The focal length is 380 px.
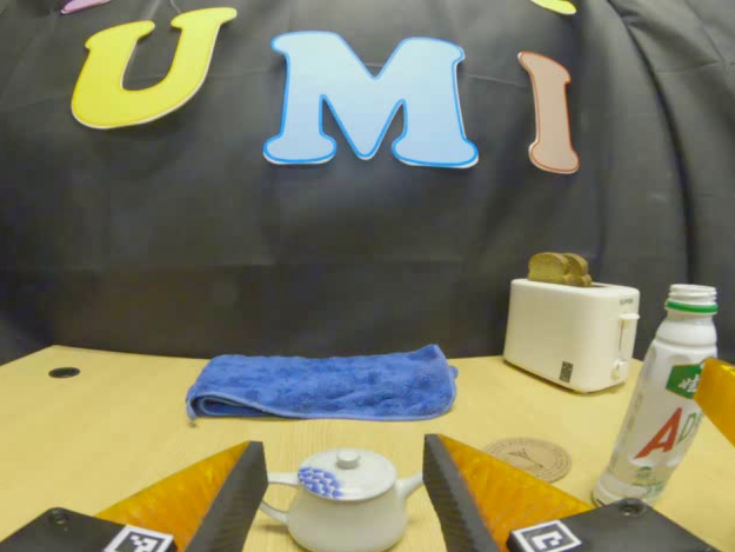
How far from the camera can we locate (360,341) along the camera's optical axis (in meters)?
0.70

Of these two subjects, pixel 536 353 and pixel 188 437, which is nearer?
pixel 188 437

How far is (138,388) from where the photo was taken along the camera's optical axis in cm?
47.9

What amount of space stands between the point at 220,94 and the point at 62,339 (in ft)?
2.19

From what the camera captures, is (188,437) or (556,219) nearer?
(188,437)

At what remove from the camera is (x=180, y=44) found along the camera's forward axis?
563 millimetres

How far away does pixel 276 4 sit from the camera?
1.974 feet

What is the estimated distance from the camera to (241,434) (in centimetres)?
38.7

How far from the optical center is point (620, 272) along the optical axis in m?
0.73

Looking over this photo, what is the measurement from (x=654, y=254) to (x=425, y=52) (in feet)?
2.31

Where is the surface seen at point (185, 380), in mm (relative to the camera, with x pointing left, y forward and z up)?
(292, 541, -192)

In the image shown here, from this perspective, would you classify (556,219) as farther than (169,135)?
Yes

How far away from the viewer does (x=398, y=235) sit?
0.68 m

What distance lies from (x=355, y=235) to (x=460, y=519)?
2.002 ft

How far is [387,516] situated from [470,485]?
14.5cm

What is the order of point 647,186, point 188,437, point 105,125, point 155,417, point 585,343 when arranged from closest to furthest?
point 188,437, point 155,417, point 585,343, point 105,125, point 647,186

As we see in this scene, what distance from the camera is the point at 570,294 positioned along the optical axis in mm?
519

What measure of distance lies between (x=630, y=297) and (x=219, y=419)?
612 mm

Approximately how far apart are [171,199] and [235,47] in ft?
1.24

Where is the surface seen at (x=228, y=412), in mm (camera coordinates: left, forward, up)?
(173, 429, -196)

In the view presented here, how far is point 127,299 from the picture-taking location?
0.62 meters

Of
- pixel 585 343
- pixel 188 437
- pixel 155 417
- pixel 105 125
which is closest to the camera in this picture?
pixel 188 437

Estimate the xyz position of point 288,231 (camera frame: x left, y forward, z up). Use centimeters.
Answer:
(13.7, 65.2, 8.9)
